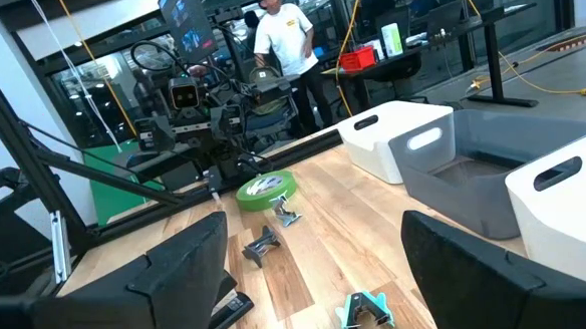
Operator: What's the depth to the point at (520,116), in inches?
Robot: 15.9 inches from the camera.
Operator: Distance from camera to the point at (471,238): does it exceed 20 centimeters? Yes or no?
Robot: No.
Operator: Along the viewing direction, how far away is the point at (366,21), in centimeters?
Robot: 338.2 centimeters.
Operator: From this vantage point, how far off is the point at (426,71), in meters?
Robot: 4.235 meters or so.
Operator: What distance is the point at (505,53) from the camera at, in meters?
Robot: 4.331 meters or so.
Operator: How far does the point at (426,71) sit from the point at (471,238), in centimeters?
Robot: 464.6 centimeters or so.
